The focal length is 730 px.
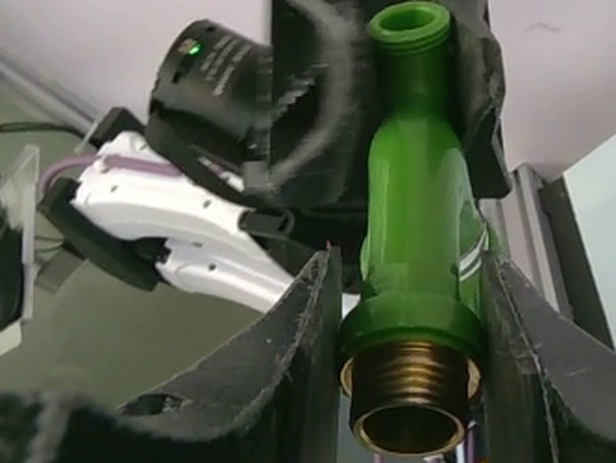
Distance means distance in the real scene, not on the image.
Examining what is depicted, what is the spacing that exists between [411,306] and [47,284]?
2.563 feet

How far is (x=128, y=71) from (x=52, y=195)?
292mm

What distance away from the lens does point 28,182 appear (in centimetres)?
76.0

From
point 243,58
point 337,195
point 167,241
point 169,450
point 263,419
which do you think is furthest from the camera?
point 167,241

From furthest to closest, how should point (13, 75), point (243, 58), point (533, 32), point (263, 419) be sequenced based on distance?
point (13, 75), point (533, 32), point (243, 58), point (263, 419)

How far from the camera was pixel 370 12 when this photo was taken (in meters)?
0.243

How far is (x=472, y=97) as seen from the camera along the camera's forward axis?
163 millimetres

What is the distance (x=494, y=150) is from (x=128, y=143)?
1.221 ft

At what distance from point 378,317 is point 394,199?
0.106 feet

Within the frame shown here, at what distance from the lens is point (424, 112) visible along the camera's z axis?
164 mm

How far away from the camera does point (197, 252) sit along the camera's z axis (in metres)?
0.555

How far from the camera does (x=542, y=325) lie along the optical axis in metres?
0.099

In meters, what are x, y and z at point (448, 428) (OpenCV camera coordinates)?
(0.024, 0.034, 0.123)

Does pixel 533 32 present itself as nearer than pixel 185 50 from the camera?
No

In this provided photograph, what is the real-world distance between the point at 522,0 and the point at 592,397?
67.2 centimetres

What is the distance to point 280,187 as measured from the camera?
0.213 metres

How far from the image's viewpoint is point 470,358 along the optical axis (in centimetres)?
12.3

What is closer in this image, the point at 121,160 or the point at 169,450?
the point at 169,450

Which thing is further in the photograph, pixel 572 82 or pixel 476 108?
pixel 572 82

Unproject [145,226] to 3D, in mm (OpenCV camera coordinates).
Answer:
(-107, -4, 508)

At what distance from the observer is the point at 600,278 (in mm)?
606

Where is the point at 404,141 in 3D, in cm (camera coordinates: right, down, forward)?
(2.1, -2.0, 15.7)

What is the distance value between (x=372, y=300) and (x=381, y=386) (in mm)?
15
